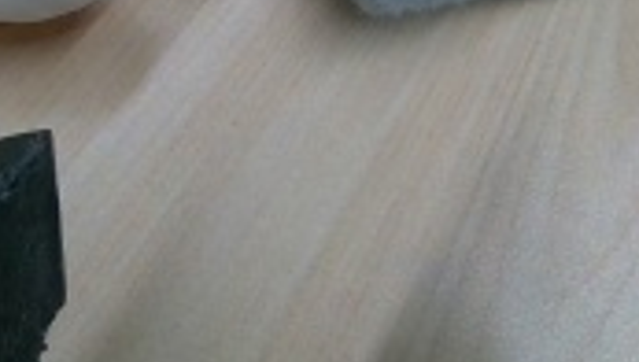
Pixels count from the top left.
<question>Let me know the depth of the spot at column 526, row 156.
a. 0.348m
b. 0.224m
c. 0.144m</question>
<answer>c</answer>
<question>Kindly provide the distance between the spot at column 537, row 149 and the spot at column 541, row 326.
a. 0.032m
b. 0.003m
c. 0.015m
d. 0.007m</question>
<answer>a</answer>
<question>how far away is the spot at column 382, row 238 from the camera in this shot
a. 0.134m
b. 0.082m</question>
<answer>a</answer>
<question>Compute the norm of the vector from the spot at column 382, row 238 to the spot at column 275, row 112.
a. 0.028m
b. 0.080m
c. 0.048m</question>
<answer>a</answer>
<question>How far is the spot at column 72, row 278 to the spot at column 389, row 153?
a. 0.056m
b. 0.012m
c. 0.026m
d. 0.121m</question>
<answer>a</answer>
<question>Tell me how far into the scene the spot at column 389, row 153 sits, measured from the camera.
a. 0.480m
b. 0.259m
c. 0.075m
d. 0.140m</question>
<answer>d</answer>
